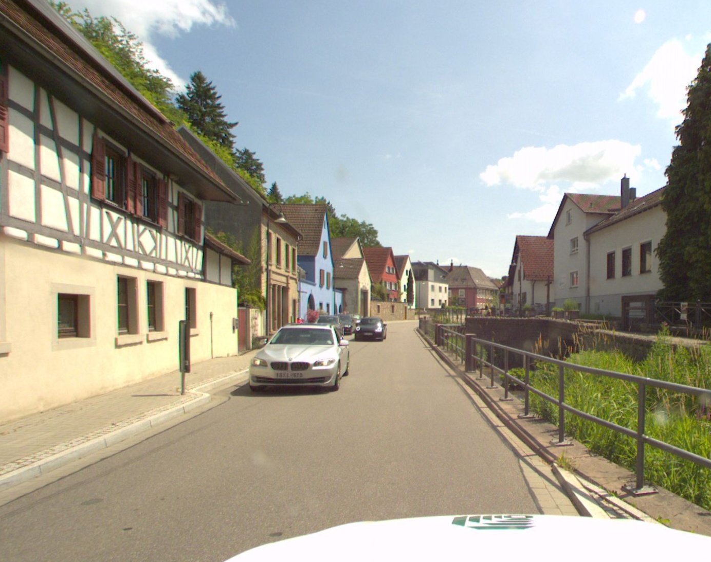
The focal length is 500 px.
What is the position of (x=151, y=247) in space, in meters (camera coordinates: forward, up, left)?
(13.99, 0.74, 4.68)

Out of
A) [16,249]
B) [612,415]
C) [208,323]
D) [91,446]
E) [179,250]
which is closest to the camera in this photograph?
[612,415]

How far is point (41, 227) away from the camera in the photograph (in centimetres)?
957

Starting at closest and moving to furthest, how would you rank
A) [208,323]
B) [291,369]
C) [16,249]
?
[16,249], [291,369], [208,323]

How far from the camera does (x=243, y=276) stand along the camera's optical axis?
25.7 meters

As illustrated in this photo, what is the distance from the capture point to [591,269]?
34.1 meters

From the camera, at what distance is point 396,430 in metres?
7.05

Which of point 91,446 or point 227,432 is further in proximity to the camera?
point 227,432

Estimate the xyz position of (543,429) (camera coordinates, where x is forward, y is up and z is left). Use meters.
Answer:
(6.26, -1.98, -2.52)

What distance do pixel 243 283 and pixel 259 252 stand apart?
9.19 feet

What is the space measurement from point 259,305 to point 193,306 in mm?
9928

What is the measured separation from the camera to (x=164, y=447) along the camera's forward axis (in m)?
6.91

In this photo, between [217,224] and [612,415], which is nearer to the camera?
[612,415]

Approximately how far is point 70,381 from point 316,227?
40.4m

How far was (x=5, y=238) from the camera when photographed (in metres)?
8.68

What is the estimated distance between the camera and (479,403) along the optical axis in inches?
359

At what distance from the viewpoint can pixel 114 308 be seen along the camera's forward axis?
1131 centimetres

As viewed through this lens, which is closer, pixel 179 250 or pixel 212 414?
pixel 212 414

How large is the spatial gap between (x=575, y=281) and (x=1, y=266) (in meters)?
37.5

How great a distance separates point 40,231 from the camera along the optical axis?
9484mm

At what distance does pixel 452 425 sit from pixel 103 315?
713 cm

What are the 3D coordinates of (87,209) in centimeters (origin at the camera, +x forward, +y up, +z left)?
(1101, 124, 471)

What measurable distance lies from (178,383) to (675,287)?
19.9m
